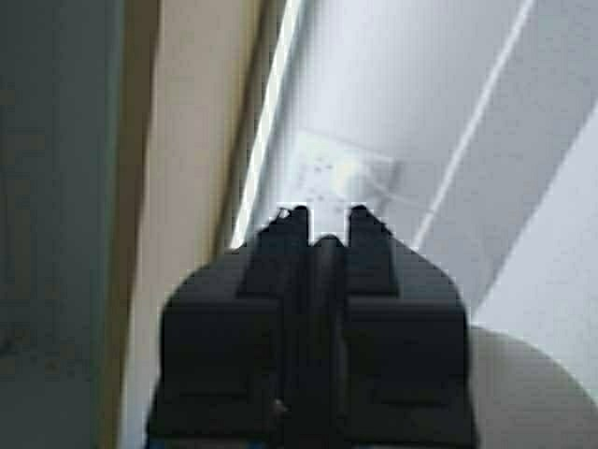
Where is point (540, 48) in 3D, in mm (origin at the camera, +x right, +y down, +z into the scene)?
(186, -139, 513)

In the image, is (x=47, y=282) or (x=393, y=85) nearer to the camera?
(x=393, y=85)

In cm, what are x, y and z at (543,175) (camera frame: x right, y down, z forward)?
(21.3, -3.4, 58.2)

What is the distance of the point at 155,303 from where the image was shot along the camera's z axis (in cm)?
48.1

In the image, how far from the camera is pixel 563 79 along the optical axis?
20.64 inches

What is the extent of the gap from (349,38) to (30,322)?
69.5 cm

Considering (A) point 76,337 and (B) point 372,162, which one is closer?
(B) point 372,162

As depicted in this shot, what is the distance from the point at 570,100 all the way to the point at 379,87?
0.562 ft

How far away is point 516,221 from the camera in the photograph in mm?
618

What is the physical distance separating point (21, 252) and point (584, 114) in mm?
739

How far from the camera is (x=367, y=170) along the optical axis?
0.627m

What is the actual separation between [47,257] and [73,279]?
46 millimetres

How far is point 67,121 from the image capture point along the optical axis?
0.696 m

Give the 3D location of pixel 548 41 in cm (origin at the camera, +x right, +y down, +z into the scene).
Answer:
(19.1, -14.4, 50.8)

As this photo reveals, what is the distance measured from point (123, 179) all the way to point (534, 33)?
1.180ft

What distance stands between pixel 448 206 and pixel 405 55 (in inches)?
6.70

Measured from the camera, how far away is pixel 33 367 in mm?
941

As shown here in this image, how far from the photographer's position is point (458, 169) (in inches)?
23.67

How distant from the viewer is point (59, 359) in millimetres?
973

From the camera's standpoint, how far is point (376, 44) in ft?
1.784

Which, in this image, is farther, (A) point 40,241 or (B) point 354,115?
(A) point 40,241
